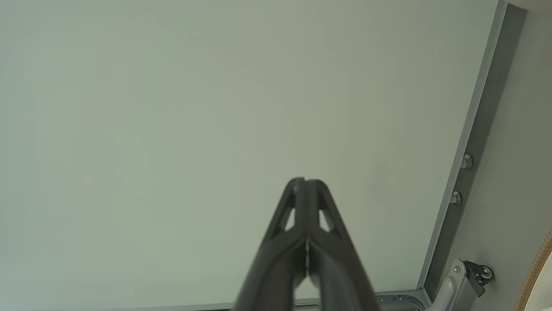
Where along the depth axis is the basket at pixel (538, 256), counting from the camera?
roughly 390 mm
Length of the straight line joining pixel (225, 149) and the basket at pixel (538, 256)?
roughly 540 mm
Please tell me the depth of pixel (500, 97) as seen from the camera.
roughly 657 mm
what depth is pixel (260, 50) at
roughly 592 mm
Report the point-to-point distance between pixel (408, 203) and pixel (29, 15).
roughly 814 mm
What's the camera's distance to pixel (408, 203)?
roughly 756 mm
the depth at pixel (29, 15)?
roughly 544 mm
